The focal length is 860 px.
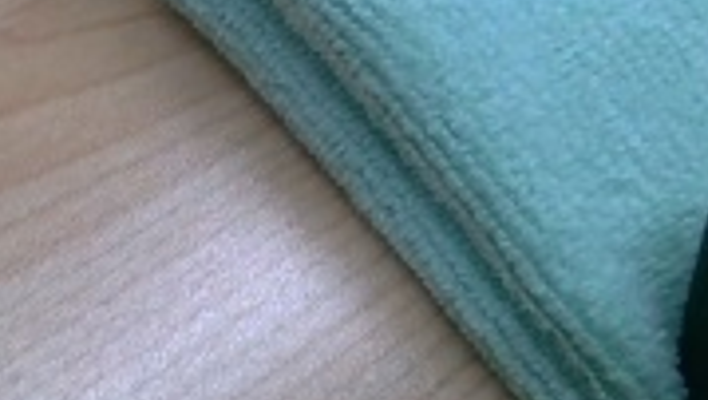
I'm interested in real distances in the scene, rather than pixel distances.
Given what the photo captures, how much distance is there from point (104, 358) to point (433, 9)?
0.052 metres

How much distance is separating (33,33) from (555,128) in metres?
0.069

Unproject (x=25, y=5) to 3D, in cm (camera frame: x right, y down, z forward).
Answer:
(-4.5, -2.7, 11.4)

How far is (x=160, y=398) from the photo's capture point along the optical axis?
9.4 cm

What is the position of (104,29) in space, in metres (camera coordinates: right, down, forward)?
(-0.034, -0.023, 0.115)

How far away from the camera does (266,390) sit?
0.319 ft

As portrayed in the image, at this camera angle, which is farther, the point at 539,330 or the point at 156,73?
the point at 156,73

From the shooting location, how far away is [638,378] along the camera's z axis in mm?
87

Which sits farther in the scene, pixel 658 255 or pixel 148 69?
pixel 148 69

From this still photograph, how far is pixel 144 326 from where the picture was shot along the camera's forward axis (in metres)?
0.097

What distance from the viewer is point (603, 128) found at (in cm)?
9.2

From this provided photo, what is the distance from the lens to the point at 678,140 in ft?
0.309

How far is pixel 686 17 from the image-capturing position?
99mm

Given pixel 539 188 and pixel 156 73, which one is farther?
pixel 156 73

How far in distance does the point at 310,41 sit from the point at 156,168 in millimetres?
27

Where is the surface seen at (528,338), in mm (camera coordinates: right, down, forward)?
(17, 14, 91)

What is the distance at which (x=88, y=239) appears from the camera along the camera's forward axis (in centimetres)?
10.1

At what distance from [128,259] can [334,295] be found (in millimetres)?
25

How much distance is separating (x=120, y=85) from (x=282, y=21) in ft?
0.087

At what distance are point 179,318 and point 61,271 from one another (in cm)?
1.5

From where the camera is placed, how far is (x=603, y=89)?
0.306ft
